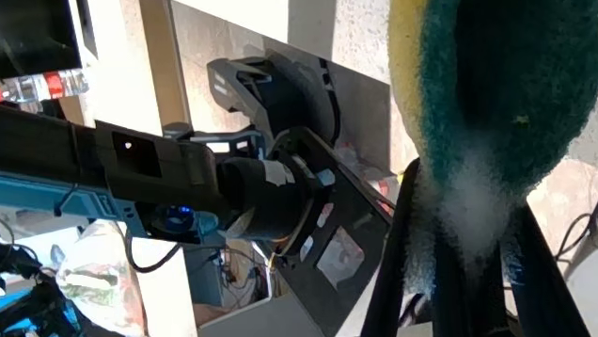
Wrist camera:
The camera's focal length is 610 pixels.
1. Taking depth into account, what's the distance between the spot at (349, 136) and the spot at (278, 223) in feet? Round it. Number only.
5
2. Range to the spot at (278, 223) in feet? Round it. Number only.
2
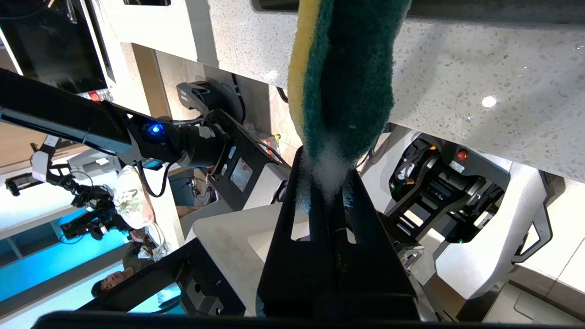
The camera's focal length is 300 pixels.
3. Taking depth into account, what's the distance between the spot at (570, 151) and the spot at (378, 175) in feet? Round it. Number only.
3
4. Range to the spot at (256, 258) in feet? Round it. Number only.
1
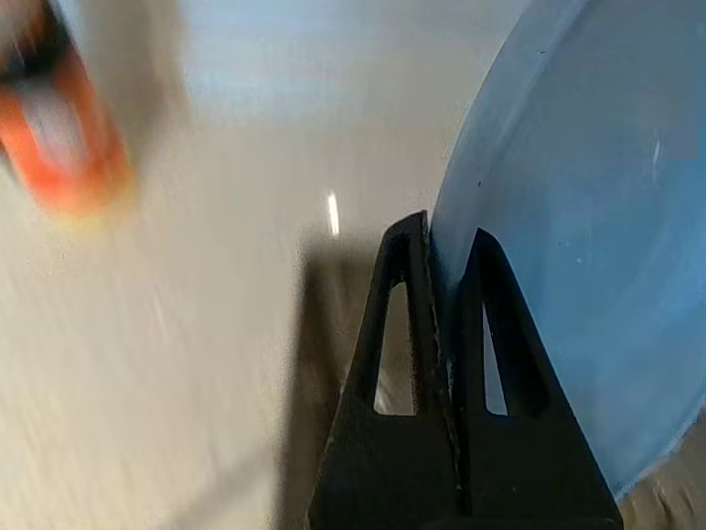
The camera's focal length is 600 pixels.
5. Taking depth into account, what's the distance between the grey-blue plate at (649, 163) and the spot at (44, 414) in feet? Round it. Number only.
1
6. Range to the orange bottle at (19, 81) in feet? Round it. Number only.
1
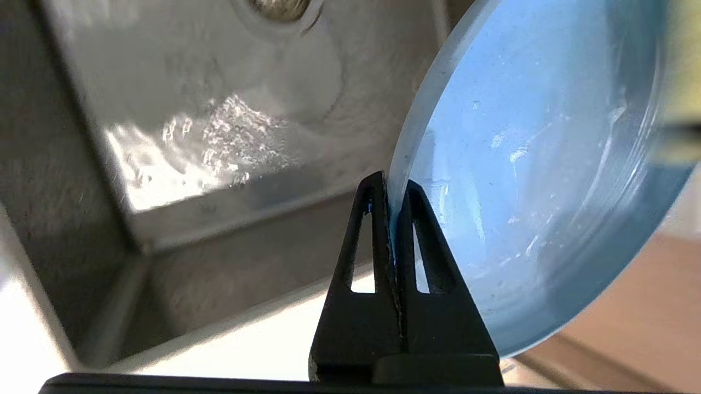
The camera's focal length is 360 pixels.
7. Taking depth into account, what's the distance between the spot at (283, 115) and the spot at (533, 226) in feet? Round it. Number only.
1
